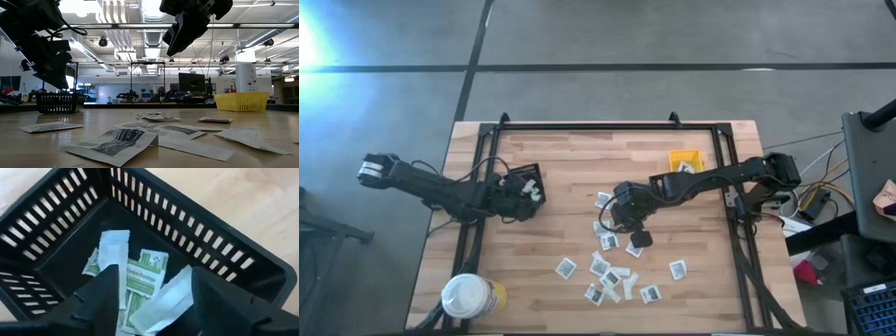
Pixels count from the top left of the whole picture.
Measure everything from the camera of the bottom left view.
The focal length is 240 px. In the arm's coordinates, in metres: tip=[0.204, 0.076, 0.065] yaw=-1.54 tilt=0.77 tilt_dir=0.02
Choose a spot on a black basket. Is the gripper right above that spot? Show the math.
Black basket: at (47, 211)
Spot straight below the gripper: (150, 298)
Gap right in the image ≈ -0.073 m
Gap up in the image ≈ 0.056 m
Image right, in the arm's axes = (cos(yaw), sin(yaw)) = (cos(-1.54), sin(-1.54)) = (0.031, -1.000)
Image up, in the arm's axes = (-sin(yaw), cos(yaw)) = (1.000, 0.031)
Move = gap right * image right + gap up * image up = -0.073 * (0.031, -1.000) + 0.056 * (1.000, 0.031) = (0.054, 0.075) m
Target = tip + move = (0.204, 0.076) + (0.054, 0.075) = (0.258, 0.151) m
Length of the move = sqrt(0.054^2 + 0.075^2) = 0.092 m
Lined up (within 0.02 m)? 0.092 >= 0.02, so no
